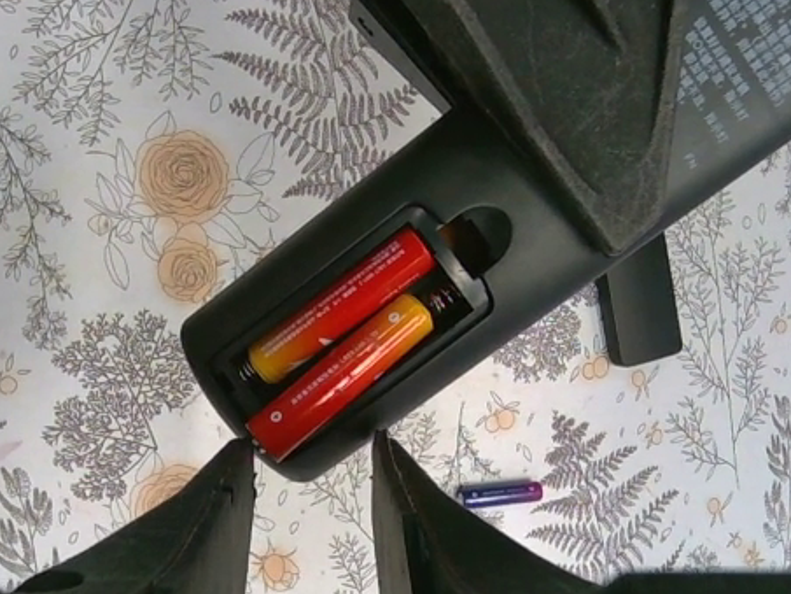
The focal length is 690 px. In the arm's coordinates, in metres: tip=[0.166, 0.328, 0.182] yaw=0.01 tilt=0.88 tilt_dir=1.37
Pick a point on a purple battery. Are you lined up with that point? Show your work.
Purple battery: at (496, 495)
Where the gripper would land if lowered vertically: (312, 451)
Offset right in the picture ≈ 0.130 m
Offset up in the picture ≈ -0.048 m
Picture right, in the arm's axes = (cos(yaw), sin(yaw)) = (cos(0.01), sin(0.01)) = (1.000, 0.010)
Picture up, in the arm's axes = (-sin(yaw), cos(yaw)) = (-0.010, 1.000)
Move = offset right × picture right + offset up × picture up = 0.130 × (1.000, 0.010) + (-0.048) × (-0.010, 1.000) = (0.130, -0.047) m
New position = tip + move = (0.166, 0.328) + (0.130, -0.047) = (0.296, 0.281) m
Length of the move = √(0.130² + (-0.047)²) = 0.138 m
Lined up (within 0.02 m)? 0.138 ≥ 0.02, so no
